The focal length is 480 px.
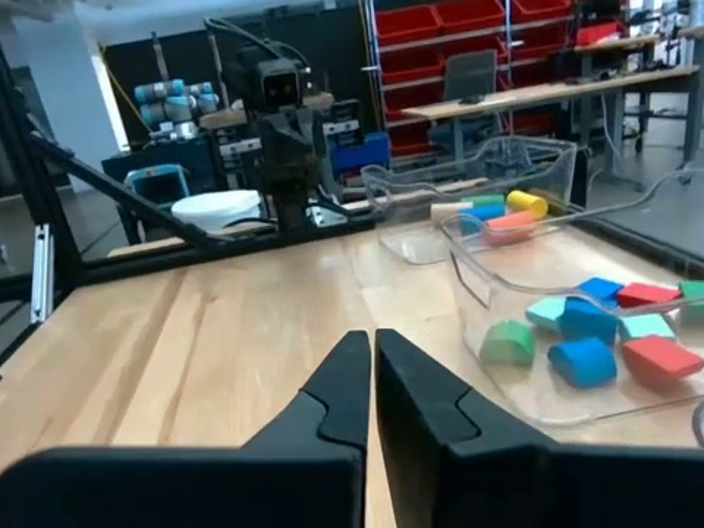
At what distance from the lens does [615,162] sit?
3.674 m

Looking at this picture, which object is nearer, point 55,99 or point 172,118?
point 172,118

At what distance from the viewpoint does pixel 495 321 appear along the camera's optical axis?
0.347m

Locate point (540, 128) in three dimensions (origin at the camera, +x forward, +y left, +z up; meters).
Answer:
(4.013, -1.545, 1.118)

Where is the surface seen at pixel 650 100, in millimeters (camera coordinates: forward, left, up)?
(3817, -2310, 1270)

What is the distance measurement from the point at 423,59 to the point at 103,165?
2504 millimetres

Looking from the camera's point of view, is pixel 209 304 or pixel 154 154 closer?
pixel 209 304

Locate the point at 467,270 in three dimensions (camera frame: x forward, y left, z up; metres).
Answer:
(0.354, -0.083, -0.005)

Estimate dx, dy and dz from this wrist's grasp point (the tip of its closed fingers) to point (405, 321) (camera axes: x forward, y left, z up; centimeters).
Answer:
(36.8, -4.8, -3.8)

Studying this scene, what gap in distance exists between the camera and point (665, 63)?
3.342 meters

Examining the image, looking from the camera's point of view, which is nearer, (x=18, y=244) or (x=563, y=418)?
(x=563, y=418)

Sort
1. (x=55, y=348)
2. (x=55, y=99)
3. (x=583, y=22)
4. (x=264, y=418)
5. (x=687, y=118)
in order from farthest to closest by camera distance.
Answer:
(x=55, y=99) → (x=583, y=22) → (x=687, y=118) → (x=55, y=348) → (x=264, y=418)

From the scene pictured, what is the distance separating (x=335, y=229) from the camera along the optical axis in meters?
0.760

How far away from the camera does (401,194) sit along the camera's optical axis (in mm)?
780

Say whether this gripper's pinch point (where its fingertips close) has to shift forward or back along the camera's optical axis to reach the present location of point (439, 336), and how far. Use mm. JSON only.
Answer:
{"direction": "forward", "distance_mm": 333}

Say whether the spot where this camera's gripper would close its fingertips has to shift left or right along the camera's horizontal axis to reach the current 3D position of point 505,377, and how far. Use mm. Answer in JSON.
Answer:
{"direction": "right", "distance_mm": 114}

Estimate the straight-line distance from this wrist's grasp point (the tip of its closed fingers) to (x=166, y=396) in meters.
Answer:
0.361

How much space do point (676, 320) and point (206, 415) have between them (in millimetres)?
389

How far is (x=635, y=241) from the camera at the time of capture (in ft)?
1.776

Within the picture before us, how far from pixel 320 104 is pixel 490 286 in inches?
14.36

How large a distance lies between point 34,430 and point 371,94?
3.701m

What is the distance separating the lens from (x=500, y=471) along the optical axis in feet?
0.150

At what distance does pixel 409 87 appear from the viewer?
3747mm

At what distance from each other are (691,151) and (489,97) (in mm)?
1463

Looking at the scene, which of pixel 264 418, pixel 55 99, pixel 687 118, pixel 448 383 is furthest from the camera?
pixel 55 99

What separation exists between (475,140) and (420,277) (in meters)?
3.259

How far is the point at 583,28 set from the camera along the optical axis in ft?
12.499
